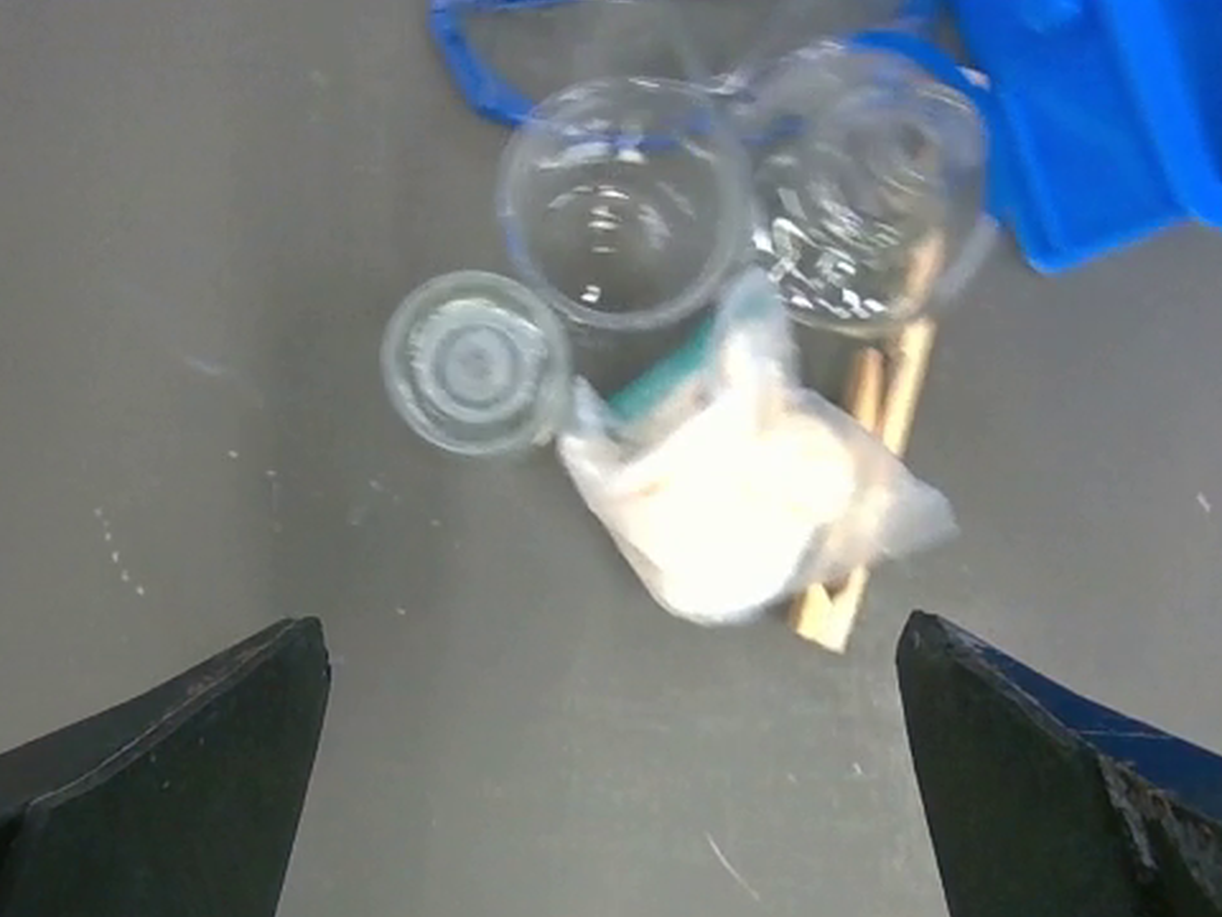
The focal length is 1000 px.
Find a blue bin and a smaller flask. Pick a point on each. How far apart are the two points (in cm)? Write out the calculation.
Blue bin: pixel (1200, 52), depth ~ 30.6 cm
Smaller flask: pixel (474, 362), depth ~ 21.1 cm
Difference in the image plane ~ 24.1 cm
Depth difference = 30.6 - 21.1 = 9.5 cm
Straight-line distance = sqrt(difference in the image plane**2 + depth difference**2) = sqrt(24.1**2 + 9.5**2) = 25.9 cm
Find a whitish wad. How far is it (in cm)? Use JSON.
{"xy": [729, 482], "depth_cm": 26.4}
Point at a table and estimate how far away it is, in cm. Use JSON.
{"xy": [80, 207], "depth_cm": 28.4}
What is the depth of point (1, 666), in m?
0.290
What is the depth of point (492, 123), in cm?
29.3
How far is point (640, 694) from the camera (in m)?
0.308
